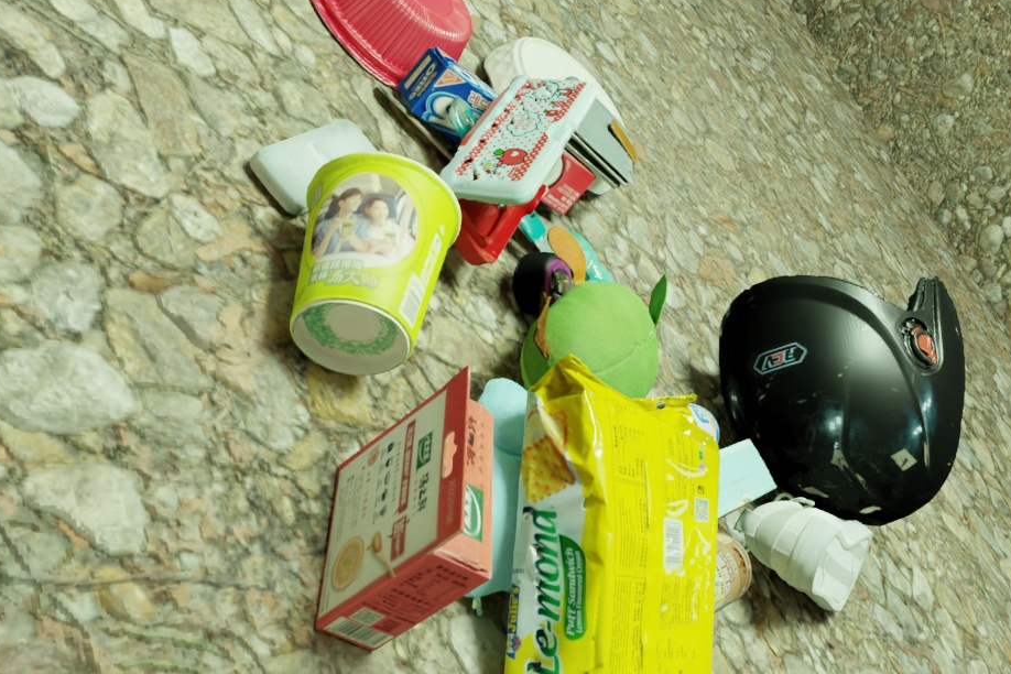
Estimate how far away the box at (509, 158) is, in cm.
85.2
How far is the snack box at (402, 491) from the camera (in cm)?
57.1
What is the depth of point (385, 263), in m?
0.629
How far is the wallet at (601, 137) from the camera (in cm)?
105.4
